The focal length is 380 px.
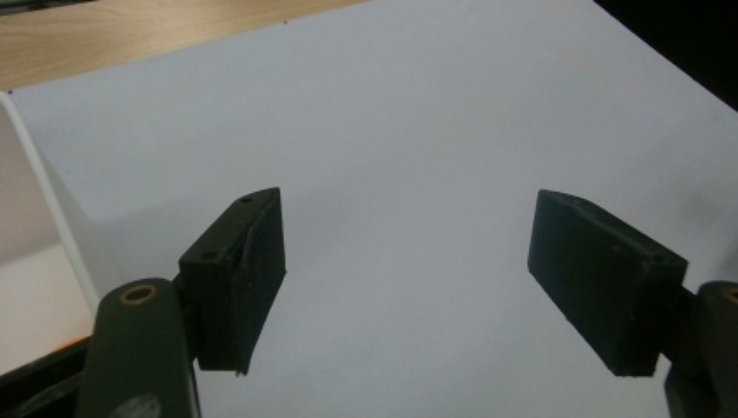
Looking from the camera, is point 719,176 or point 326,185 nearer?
point 326,185

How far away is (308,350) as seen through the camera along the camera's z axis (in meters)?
0.206

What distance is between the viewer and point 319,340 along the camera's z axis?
210mm

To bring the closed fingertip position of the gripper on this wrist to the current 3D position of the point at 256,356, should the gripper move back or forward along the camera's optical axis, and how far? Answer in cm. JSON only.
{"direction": "forward", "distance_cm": 8.8}

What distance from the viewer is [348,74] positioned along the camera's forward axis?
31.9cm

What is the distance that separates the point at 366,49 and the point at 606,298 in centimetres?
31.2

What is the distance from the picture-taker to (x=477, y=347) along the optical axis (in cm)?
22.7

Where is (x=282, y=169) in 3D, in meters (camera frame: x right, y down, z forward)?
(-0.059, -0.027, 0.259)

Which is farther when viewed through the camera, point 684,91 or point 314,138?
point 684,91

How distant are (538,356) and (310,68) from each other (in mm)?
270

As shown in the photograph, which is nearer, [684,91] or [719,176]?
[719,176]

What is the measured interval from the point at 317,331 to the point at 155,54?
241 mm

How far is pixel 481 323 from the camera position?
0.771 feet

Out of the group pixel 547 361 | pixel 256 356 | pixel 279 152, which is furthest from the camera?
pixel 279 152

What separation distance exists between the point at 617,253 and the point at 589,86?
1.254ft

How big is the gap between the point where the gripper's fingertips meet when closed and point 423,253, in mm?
144

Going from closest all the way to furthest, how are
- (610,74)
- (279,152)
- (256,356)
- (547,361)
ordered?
(256,356), (547,361), (279,152), (610,74)

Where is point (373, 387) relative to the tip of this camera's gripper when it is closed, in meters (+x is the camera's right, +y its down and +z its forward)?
(-0.008, 0.094, 0.092)

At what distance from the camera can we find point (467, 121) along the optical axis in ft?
1.056

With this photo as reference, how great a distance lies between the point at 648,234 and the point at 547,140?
111 mm

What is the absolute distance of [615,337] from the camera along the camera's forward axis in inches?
2.93

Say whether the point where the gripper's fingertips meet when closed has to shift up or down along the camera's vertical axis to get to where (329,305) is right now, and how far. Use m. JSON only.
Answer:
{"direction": "down", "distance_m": 0.054}

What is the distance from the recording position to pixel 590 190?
0.315 m

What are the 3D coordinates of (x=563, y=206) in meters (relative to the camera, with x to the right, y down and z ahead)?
(0.047, -0.001, 0.092)

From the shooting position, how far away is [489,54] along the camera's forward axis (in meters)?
0.376

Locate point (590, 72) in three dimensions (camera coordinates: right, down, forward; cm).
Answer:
(23.5, -14.6, 39.8)

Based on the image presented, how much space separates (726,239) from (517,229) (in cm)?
20.1
